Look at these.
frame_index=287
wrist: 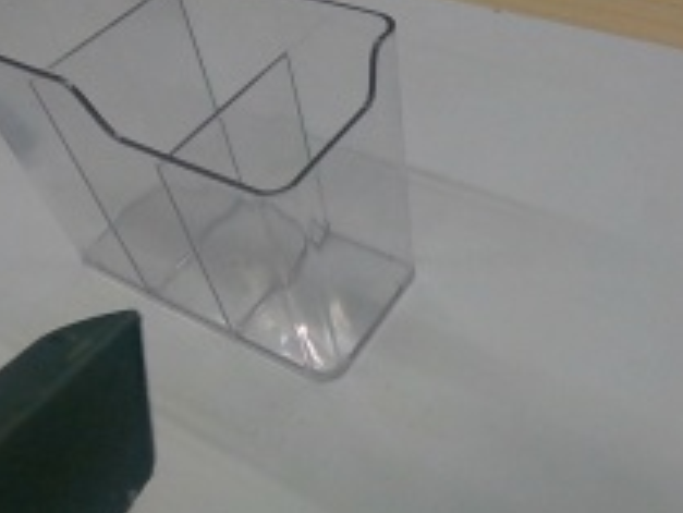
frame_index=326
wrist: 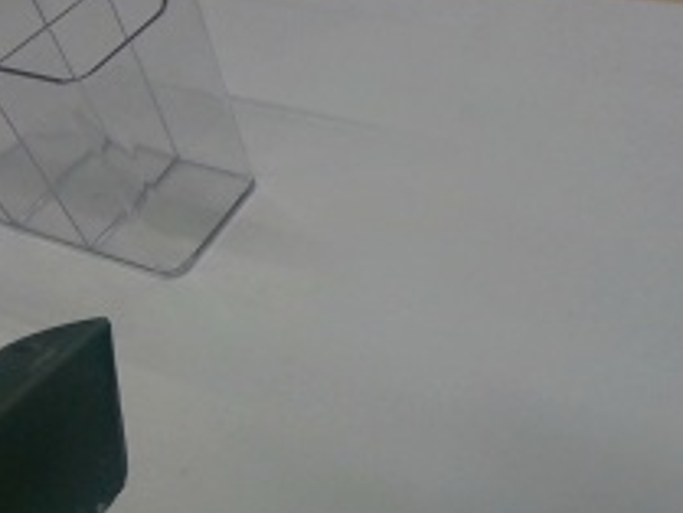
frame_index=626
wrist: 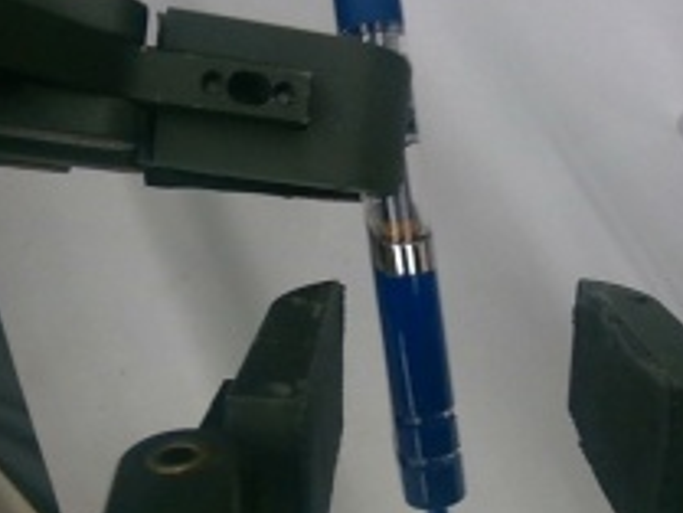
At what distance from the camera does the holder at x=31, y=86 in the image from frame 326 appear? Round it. Estimated at 0.22 meters.
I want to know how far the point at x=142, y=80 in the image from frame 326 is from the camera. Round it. Estimated at 0.23 meters.
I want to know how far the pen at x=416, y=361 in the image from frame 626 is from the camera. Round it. The depth is 0.13 meters.
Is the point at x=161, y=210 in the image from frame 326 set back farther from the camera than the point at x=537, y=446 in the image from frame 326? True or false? True.
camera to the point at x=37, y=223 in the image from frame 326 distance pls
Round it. The depth is 0.29 meters.
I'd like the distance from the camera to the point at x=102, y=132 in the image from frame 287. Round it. It's roughly 0.20 meters from the lens.
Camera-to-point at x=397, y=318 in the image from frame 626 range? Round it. I'd estimate 0.13 meters.
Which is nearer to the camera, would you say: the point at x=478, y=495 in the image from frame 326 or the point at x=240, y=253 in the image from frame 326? The point at x=478, y=495 in the image from frame 326, by the look of it.
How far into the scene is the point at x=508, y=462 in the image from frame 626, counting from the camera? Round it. Roughly 0.23 meters.
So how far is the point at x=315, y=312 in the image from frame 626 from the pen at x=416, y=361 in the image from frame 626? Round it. Around 0.04 meters, point to point.
